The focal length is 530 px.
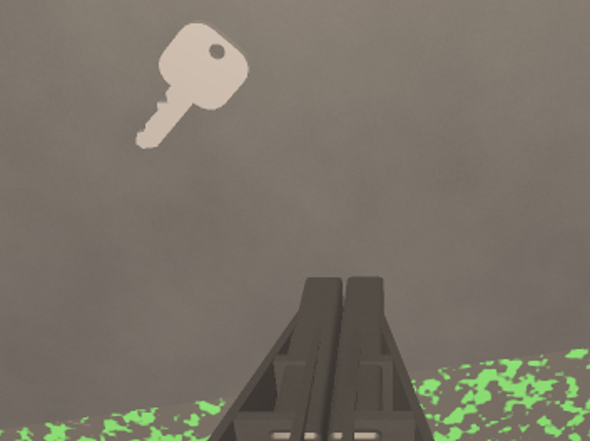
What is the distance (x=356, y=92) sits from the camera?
0.471 feet

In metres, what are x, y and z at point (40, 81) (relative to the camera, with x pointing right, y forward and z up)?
(-0.066, 0.154, 0.038)

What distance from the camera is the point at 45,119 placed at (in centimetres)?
16.0

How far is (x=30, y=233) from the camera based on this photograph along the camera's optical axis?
0.598ft

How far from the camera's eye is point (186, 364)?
0.208m

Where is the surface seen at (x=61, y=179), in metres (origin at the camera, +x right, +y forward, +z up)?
(-0.067, 0.170, 0.013)

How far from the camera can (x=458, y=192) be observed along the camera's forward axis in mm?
156

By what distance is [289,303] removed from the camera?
0.187m

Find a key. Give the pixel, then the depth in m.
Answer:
(194,77), 0.144 m

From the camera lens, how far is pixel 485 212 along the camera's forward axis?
15.9 cm

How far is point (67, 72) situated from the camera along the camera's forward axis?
15.1 cm
